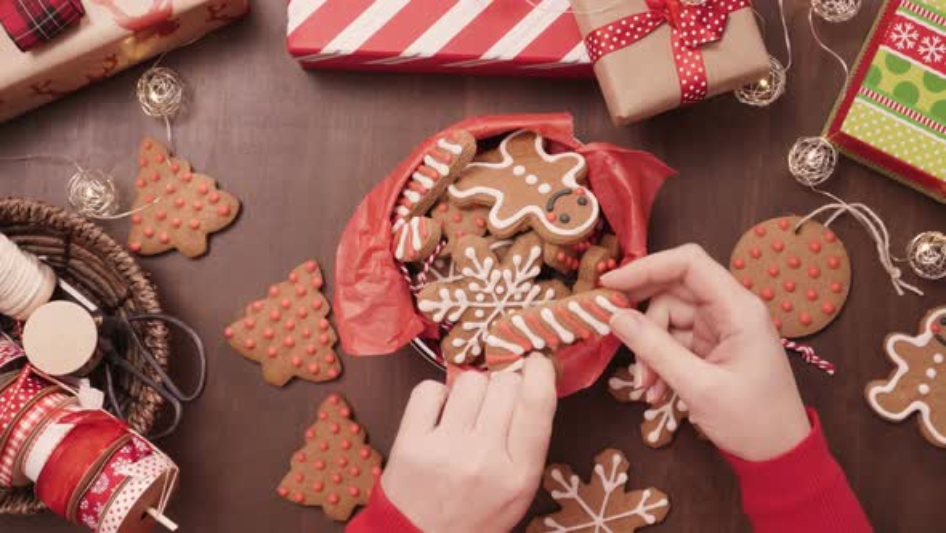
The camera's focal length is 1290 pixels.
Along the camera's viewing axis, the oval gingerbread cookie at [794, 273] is 80.4 centimeters out.
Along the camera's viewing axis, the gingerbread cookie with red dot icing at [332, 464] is 80.0 centimeters out.
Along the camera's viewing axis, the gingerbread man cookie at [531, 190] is 73.5 centimeters out.
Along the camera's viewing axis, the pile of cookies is 74.9 centimeters out.
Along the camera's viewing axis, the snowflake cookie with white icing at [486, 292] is 73.7 centimeters out.
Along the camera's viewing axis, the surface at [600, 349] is 76.4 centimeters out.
